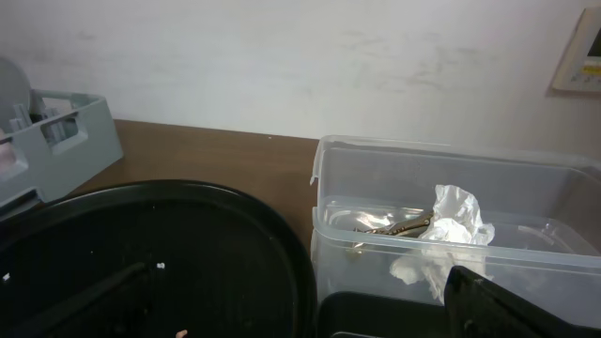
My fingers vs the napkin at 451,221: how far apart, left to right? Answer in inches. Return JSON. Positive means right.

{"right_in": 5.7}

How far should the end effector advance along its axis to be level with the tub at 441,245? Answer in inches. Return JSON.

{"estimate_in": 4.3}

How much approach distance remains between the fingertips and the napkin at 451,221? Answer in inches. Return JSON.

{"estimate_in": 6.7}

State whether the tub at 441,245 appears left or right of the gripper. Return JSON.

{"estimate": "right"}

